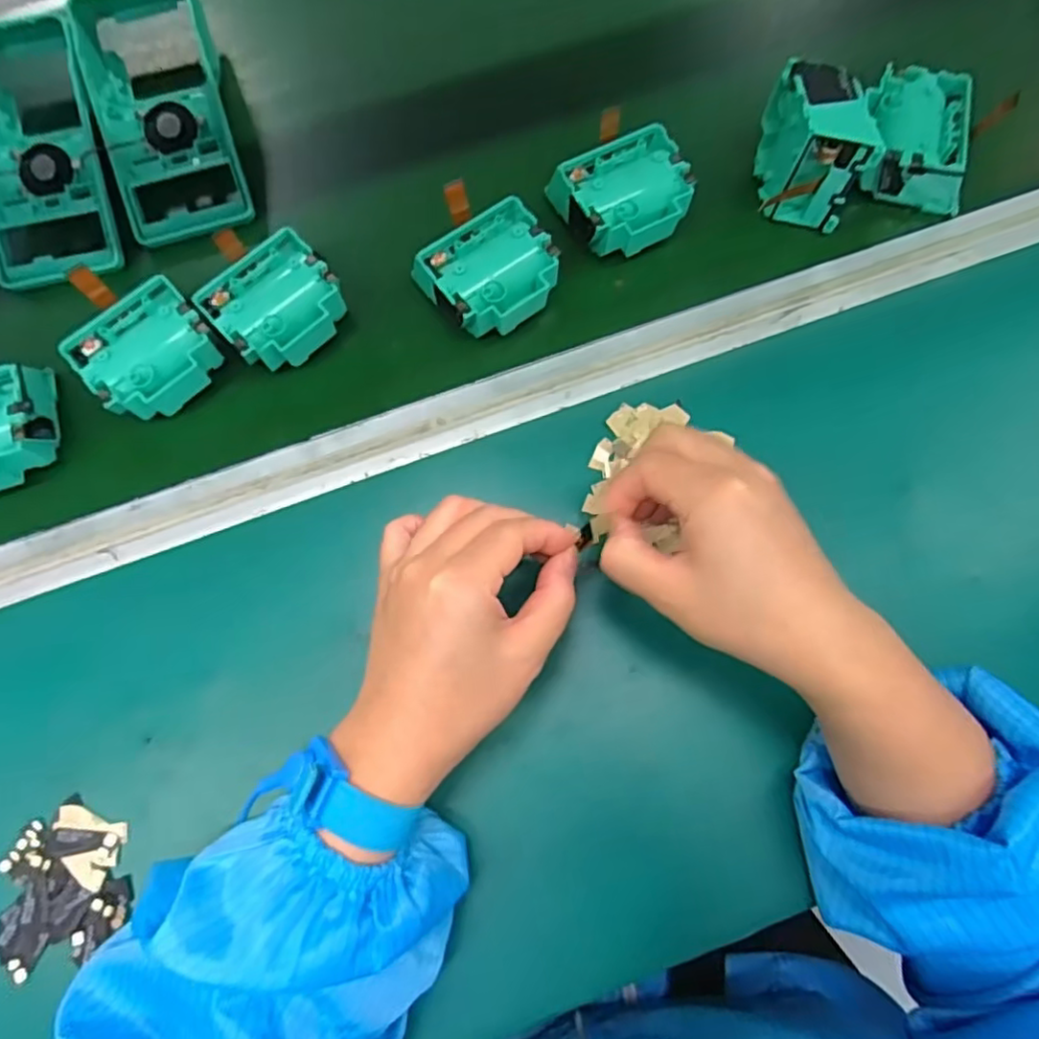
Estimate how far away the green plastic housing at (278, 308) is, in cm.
40.2
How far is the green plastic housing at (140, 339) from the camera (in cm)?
39.5
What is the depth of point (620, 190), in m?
0.398
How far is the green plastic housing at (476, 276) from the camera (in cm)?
40.4
